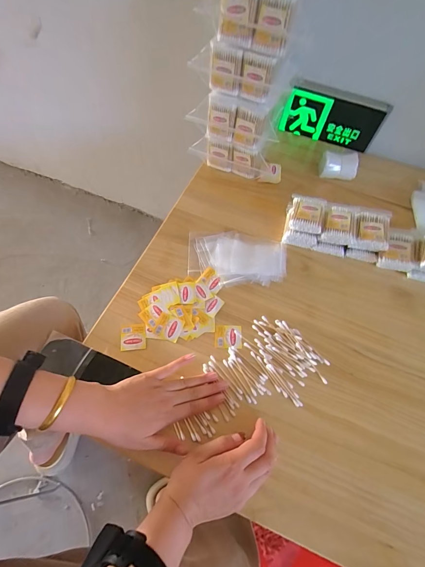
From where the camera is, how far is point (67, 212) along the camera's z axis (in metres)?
1.226

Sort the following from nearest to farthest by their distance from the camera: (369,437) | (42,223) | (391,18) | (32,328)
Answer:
(369,437), (32,328), (391,18), (42,223)

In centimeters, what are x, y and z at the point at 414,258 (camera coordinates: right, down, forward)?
(35.5, -4.4, 53.8)

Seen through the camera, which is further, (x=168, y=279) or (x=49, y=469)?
(x=49, y=469)

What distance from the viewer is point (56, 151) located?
1324 millimetres

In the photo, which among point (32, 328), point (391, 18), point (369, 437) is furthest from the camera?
point (391, 18)

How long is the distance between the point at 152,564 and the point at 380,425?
338 millimetres

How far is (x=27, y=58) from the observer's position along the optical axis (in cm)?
93.8

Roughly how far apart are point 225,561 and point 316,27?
35.64 inches

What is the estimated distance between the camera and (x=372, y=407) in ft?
1.446

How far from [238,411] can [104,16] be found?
0.903 metres

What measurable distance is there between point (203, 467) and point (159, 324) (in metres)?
0.219

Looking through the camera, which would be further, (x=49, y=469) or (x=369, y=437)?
(x=49, y=469)

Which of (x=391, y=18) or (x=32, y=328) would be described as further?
(x=391, y=18)

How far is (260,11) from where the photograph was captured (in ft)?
1.447

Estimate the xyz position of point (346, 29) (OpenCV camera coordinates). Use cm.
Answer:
(26.9, -50.9, 62.3)

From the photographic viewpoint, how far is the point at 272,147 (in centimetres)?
73.9

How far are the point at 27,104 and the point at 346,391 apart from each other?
139.7 cm

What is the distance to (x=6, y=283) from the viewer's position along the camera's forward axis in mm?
1065

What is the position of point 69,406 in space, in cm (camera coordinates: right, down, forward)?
(-16.4, 14.1, 34.0)

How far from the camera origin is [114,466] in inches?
31.57

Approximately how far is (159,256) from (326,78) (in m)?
0.585

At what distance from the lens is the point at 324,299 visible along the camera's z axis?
52.9 cm
